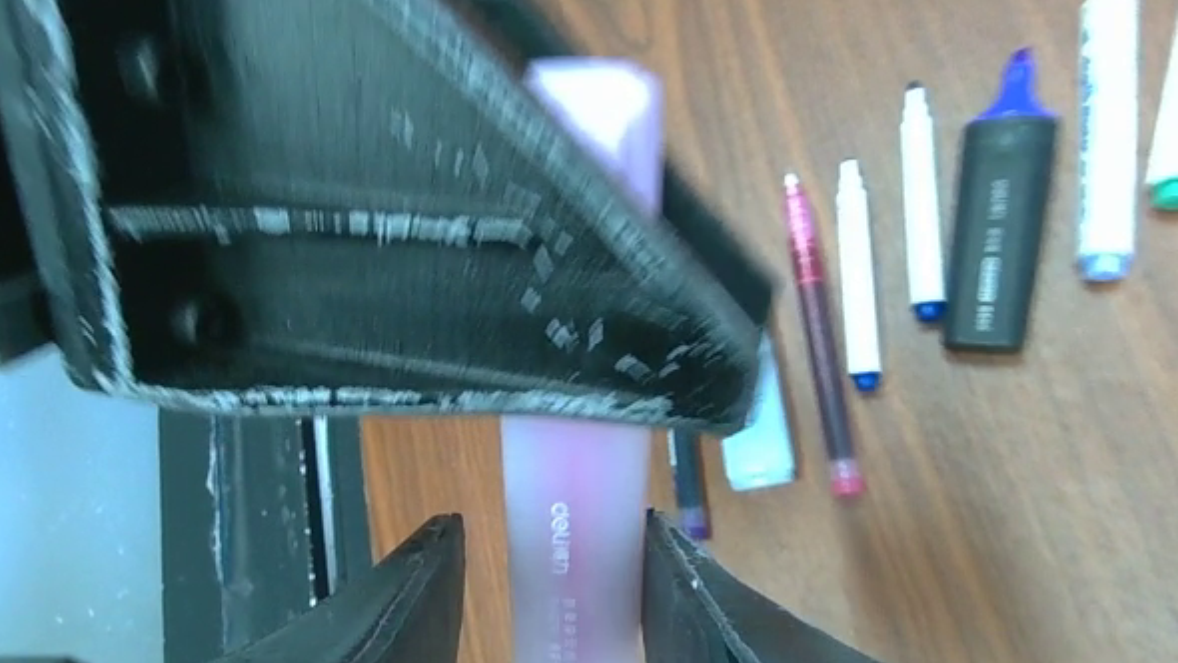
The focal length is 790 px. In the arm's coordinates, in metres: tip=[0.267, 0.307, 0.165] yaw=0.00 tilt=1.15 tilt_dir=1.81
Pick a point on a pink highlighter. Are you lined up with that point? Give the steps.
Pink highlighter: at (576, 474)
Going straight down, the gripper lands at: (757, 565)
Gap right in the picture ≈ 0.018 m (measured parallel to the ground, though from here the point appears left of the landing spot)
Gap up in the picture ≈ 0.005 m
Picture right, in the arm's axes = (cos(yaw), sin(yaw)) = (cos(0.00), sin(0.00)) = (1.000, 0.000)
Picture up, in the arm's axes = (-sin(yaw), cos(yaw)) = (0.000, 1.000)
Move = gap right * picture right + gap up * picture up = 0.018 * (1.000, 0.000) + 0.005 * (0.000, 1.000) = (0.018, 0.005) m
Target = tip + move = (0.267, 0.307) + (0.018, 0.005) = (0.285, 0.312) m
Length of the move = sqrt(0.018^2 + 0.005^2) = 0.019 m
Lined up (within 0.02 m)? 0.019 < 0.02, so yes
